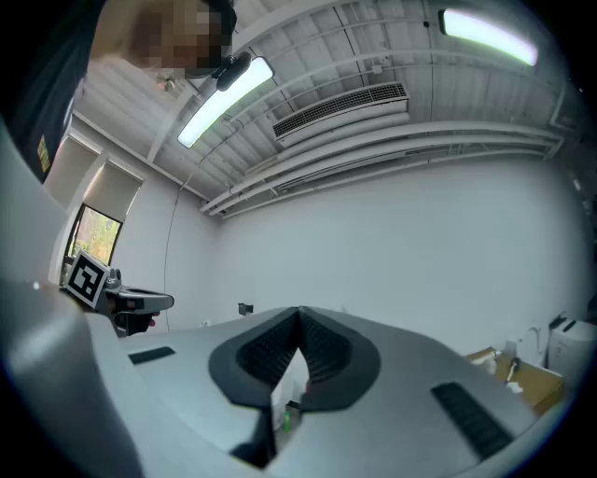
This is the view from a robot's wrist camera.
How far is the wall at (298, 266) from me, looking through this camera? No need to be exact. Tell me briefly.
Looks like 1.4 meters.
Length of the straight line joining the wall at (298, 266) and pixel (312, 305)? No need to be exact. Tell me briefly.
It's about 0.4 meters.
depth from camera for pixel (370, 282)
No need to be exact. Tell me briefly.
That's 1.1 meters.
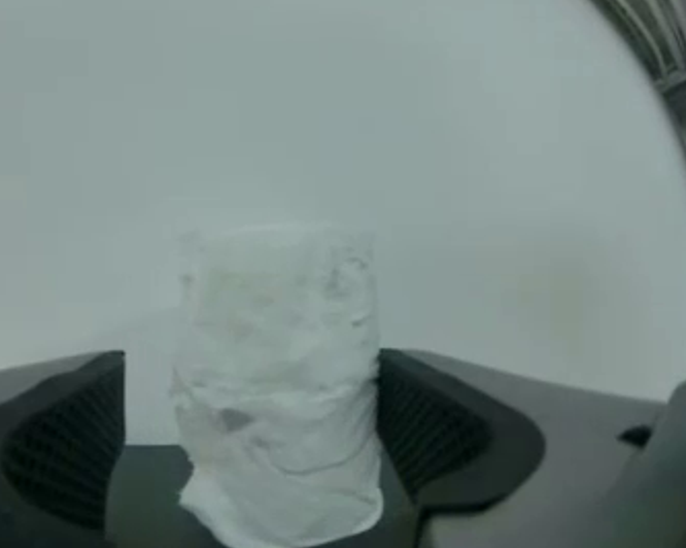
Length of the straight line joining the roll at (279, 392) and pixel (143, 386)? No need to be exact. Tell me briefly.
It's about 0.1 meters.
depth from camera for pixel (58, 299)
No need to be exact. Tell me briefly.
That's 0.1 meters.
